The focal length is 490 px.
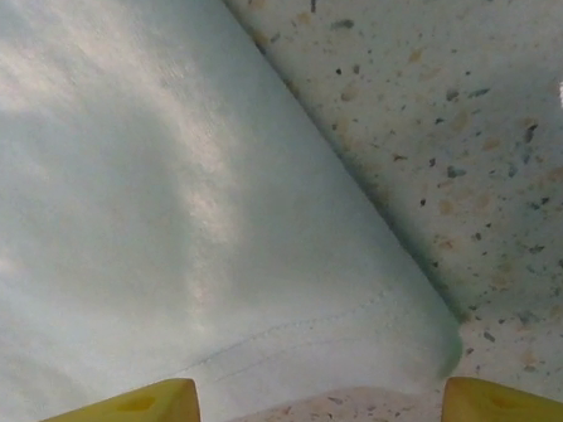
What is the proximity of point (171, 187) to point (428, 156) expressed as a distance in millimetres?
49

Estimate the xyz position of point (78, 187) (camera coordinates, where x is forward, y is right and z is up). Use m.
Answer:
(0.103, -0.041, 0.005)

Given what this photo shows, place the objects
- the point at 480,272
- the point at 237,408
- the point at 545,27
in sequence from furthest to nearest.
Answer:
the point at 237,408, the point at 480,272, the point at 545,27

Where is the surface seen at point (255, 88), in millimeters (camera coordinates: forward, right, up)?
(84, -4, 21)

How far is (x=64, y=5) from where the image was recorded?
0.278 feet

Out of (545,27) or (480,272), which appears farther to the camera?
(480,272)

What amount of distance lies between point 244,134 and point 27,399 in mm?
116

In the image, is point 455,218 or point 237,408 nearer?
point 455,218

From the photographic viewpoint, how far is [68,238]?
11.1 centimetres

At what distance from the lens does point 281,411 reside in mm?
128

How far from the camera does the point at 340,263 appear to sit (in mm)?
99

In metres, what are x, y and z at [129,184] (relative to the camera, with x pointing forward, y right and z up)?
(0.100, -0.030, 0.005)

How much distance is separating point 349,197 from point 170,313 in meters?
0.05

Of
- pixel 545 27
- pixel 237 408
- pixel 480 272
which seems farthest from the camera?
pixel 237 408

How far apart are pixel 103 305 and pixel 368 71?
0.08 metres

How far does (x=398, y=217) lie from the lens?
0.09 m

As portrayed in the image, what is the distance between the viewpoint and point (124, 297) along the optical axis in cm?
11.7

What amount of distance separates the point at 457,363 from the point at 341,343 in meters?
0.03

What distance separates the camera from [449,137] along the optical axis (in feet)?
0.27

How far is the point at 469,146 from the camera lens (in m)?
0.08

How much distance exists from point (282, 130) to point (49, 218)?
57 millimetres

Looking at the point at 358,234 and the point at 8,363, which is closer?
the point at 358,234

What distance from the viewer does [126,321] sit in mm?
121
